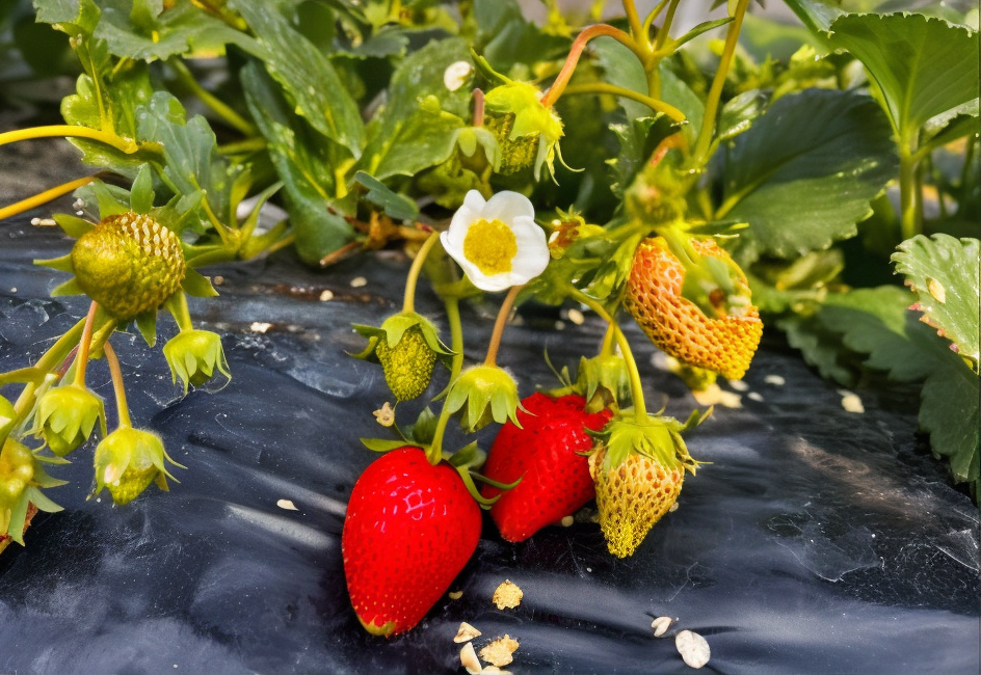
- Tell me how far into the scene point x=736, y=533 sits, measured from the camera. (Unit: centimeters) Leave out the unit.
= 28.8
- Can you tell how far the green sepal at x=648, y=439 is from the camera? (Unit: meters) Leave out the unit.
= 0.260
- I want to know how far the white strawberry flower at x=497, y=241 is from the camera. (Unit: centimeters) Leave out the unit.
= 28.0
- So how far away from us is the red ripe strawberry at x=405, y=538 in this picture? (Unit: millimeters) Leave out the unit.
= 254
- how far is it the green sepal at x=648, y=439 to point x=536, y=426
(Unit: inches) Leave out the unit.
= 1.2
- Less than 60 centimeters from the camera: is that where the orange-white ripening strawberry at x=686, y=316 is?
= yes
